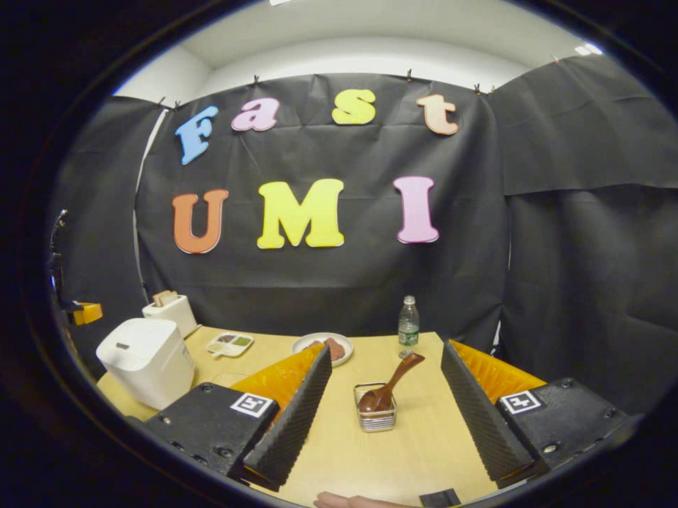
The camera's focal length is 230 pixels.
| camera-to-spot at pixel (413, 252) distance | 86.9 centimetres |
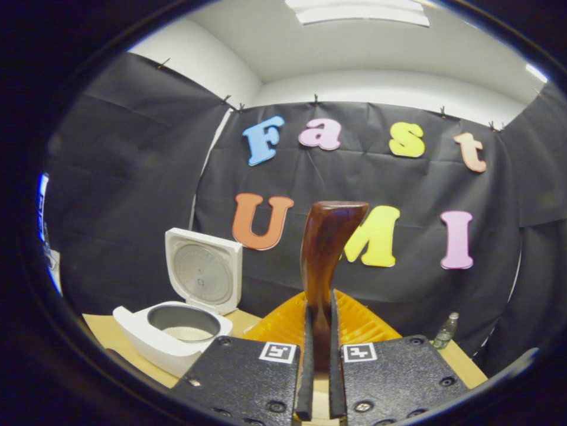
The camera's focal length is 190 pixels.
| camera-to-spot at pixel (297, 148) distance | 95.0 centimetres |
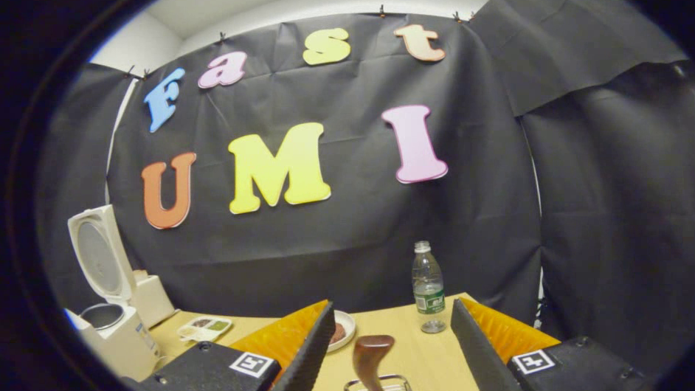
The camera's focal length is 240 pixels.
| camera-to-spot at pixel (308, 327) distance | 11.1 centimetres |
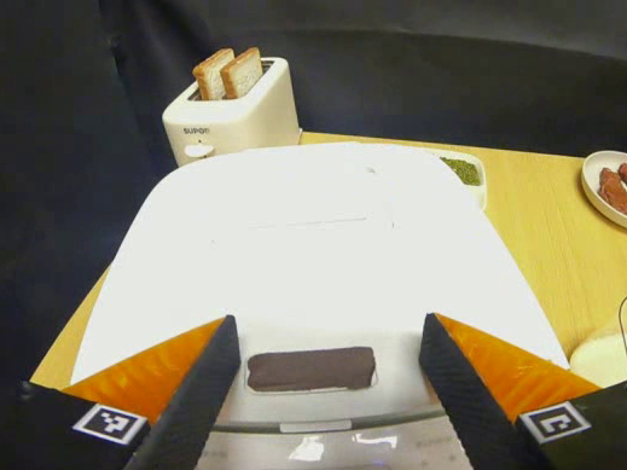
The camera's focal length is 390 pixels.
| camera-to-spot at pixel (97, 238) distance | 78.5 centimetres |
